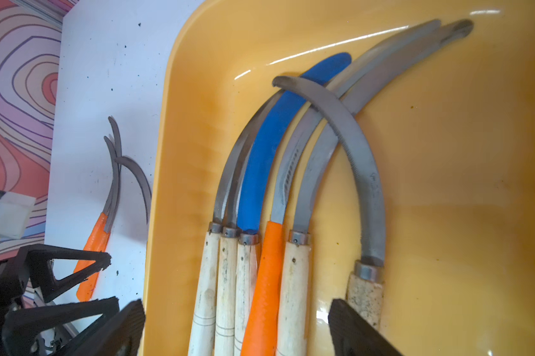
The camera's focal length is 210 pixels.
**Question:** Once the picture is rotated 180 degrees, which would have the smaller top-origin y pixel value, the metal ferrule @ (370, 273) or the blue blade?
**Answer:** the metal ferrule

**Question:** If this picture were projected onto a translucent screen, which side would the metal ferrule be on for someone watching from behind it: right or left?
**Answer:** left

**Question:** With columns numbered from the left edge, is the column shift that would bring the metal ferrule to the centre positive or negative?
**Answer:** negative

